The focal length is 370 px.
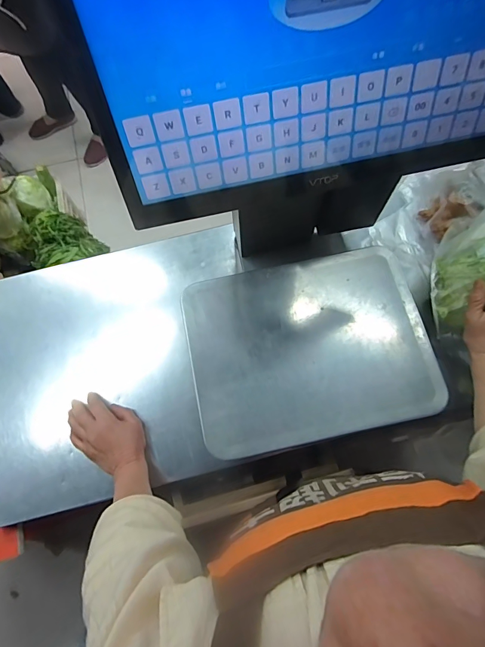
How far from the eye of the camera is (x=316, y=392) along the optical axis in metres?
0.581

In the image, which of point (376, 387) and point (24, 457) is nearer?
point (376, 387)

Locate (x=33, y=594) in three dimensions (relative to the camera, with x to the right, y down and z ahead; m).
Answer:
(-0.789, 1.020, 1.379)

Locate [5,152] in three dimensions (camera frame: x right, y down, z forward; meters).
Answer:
(-1.378, -0.992, 2.130)

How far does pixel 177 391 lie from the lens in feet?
2.173

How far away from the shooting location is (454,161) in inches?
17.06

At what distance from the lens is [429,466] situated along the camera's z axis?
3.679 feet

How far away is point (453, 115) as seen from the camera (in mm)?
333

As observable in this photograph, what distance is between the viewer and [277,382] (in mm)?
587

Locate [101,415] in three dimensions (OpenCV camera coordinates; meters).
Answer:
(-0.239, 0.155, 0.620)

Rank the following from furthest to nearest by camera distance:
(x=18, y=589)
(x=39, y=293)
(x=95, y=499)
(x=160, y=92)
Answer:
1. (x=18, y=589)
2. (x=39, y=293)
3. (x=95, y=499)
4. (x=160, y=92)

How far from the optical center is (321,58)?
0.283 metres

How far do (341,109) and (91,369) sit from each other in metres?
0.596

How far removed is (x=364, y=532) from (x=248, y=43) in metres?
0.395

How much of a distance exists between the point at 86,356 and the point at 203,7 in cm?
59.7

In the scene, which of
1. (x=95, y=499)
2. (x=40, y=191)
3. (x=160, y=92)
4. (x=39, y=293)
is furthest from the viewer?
(x=40, y=191)

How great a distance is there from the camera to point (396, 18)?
0.900 feet

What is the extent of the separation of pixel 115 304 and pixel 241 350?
11.90 inches

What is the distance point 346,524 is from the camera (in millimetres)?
324

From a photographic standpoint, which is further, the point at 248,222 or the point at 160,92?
the point at 248,222

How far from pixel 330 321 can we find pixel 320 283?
0.068 meters

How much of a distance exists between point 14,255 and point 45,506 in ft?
2.466

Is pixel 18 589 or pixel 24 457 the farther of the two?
pixel 18 589
